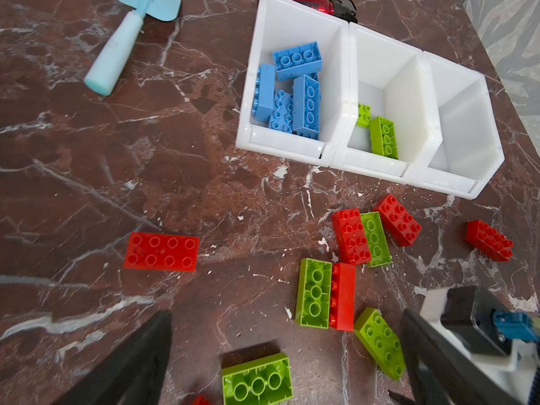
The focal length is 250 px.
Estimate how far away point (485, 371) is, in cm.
16.0
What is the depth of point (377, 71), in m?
0.389
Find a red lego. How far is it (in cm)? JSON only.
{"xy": [153, 252], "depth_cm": 23.7}
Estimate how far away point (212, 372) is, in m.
0.239
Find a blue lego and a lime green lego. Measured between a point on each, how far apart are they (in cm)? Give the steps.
Blue lego: at (297, 61), depth ≈ 33.2 cm
Lime green lego: at (379, 340), depth ≈ 27.3 cm
Difference in the image plane ≈ 33.0 cm
Depth difference = 33.2 - 27.3 = 5.9 cm
Total distance = √(difference in the image plane² + depth difference²) = √(33.0² + 5.9²) = 33.5 cm
